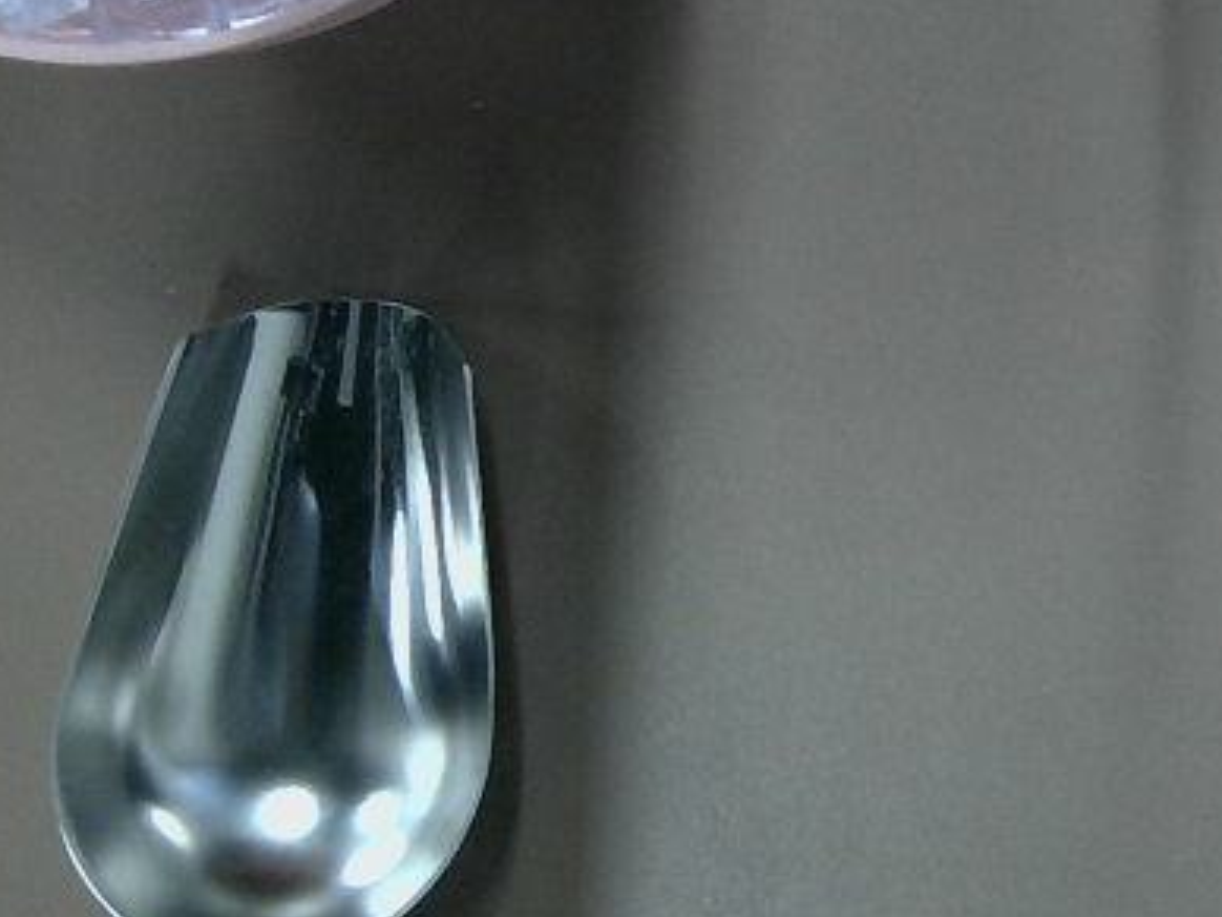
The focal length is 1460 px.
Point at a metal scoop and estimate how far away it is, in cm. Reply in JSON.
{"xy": [272, 742], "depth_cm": 33.3}
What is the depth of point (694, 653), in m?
0.362
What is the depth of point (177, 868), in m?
0.322
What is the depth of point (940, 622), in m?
0.362
